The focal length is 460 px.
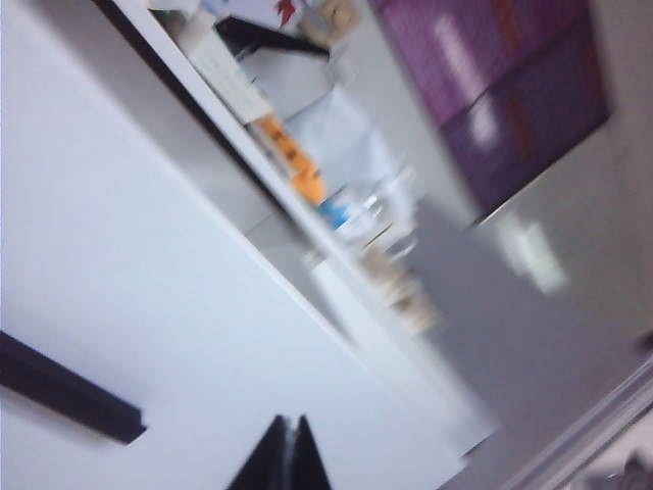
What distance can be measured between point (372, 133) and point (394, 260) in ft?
0.79

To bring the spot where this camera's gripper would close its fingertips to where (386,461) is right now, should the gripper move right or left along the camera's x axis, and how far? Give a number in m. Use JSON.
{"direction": "right", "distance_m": 0.042}

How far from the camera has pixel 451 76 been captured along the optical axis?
123.3 centimetres

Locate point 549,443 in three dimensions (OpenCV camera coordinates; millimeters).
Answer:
(406, 374, 883)

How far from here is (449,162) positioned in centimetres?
136.0

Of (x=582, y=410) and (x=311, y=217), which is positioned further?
(x=582, y=410)

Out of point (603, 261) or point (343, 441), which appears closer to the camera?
point (343, 441)

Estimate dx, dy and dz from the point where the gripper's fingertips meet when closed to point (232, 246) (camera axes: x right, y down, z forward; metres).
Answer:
(-0.033, -0.038, 0.096)

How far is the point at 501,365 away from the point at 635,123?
97.4cm

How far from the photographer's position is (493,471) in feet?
2.97

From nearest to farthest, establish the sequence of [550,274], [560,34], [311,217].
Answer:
[311,217], [560,34], [550,274]

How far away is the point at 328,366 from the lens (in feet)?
0.79

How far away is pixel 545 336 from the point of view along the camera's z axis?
1.00m

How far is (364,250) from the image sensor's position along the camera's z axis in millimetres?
729

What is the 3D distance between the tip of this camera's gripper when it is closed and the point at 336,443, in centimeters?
19.8

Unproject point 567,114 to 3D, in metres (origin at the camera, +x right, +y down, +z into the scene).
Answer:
(0.708, -0.400, 1.418)

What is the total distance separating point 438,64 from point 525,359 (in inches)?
29.83

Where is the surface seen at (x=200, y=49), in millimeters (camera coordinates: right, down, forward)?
(-146, -214, 506)

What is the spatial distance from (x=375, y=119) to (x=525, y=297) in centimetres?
57.9

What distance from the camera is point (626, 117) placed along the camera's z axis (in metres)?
1.44

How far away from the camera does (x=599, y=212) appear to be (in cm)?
164.9

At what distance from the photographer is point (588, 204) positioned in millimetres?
1615

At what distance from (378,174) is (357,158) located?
0.165 feet

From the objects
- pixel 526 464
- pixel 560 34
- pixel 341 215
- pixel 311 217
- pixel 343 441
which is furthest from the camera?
pixel 560 34

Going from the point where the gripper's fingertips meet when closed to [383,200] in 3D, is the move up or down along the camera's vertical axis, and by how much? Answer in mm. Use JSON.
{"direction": "up", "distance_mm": 109}

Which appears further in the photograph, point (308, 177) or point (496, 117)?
point (496, 117)

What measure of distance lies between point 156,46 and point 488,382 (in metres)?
0.91
